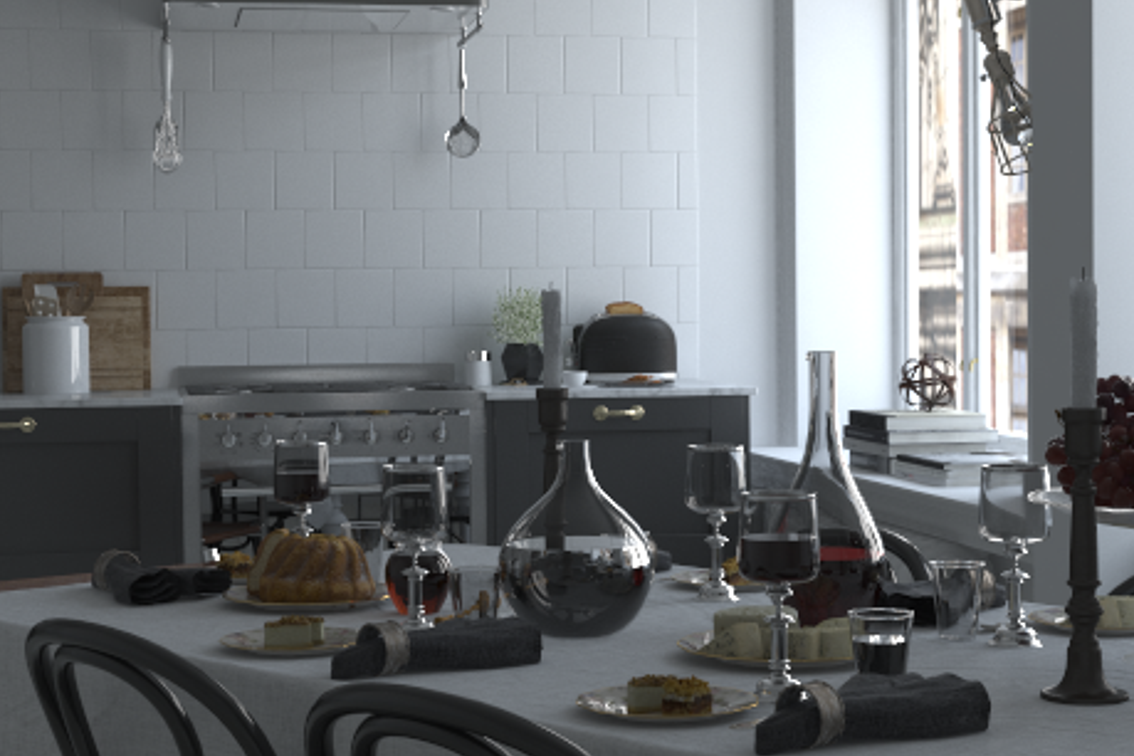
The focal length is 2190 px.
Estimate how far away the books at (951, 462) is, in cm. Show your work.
Edges: (894, 462), (1025, 463)
Real size ≈ 30.6 cm
Size in pixels = √((1025 - 894)² + (463 - 462)²) = 131 px
Distance from the camera = focal length × real size / size in pixels = 2190 × 30.6 / 131 = 511.6 cm
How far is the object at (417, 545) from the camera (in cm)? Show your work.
Edges: (411, 465), (422, 627)
Real size ≈ 20.1 cm
Size in pixels = √((422 - 411)² + (627 - 465)²) = 162 px
Distance from the camera = focal length × real size / size in pixels = 2190 × 20.1 / 162 = 271.7 cm
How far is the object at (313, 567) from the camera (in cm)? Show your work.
Edges: (246, 579), (377, 584)
Real size ≈ 18.1 cm
Size in pixels = √((377 - 246)² + (584 - 579)²) = 131 px
Distance from the camera = focal length × real size / size in pixels = 2190 × 18.1 / 131 = 302.6 cm
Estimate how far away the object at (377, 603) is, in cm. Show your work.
Edges: (225, 595), (391, 608)
Real size ≈ 23.1 cm
Size in pixels = √((391 - 225)² + (608 - 595)²) = 167 px
Distance from the camera = focal length × real size / size in pixels = 2190 × 23.1 / 167 = 302.9 cm
